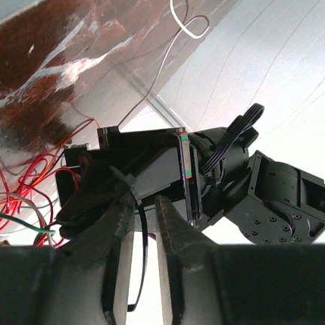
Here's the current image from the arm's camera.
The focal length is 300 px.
distance from camera to the spot at pixel (x=36, y=29)? Answer: roughly 8.4 cm
Depth estimate for the spot at pixel (x=286, y=218), please. Answer: roughly 25.2 cm
I want the one farther from the camera, the spot at pixel (x=144, y=69) or the spot at pixel (x=300, y=79). Answer: the spot at pixel (x=300, y=79)
